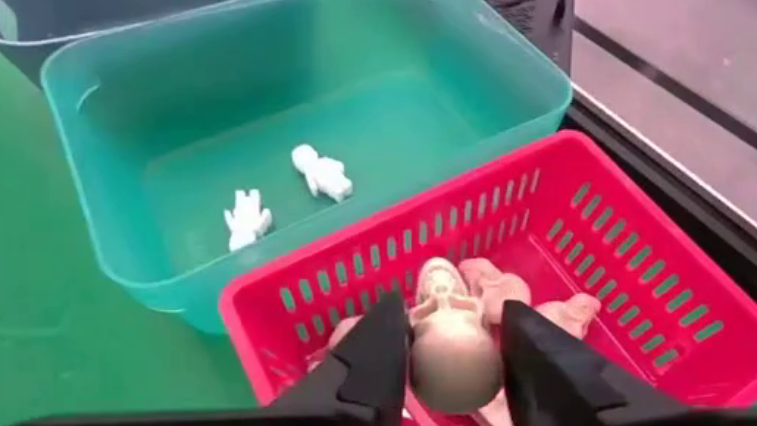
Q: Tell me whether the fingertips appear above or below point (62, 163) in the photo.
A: The fingertips appear below point (62, 163) in the photo.
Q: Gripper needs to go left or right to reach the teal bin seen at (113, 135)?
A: Easy: left.
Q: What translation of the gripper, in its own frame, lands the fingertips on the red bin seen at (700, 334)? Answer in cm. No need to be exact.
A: Go 9 cm to the right, 4 cm down and 5 cm forward.
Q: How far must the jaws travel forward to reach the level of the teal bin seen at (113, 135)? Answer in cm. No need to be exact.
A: About 13 cm, forward only.
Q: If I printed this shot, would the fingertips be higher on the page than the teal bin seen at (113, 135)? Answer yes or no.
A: No.
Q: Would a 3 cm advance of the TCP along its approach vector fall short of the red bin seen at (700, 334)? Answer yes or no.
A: yes
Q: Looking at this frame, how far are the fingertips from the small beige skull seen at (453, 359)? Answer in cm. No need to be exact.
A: Something like 2 cm.
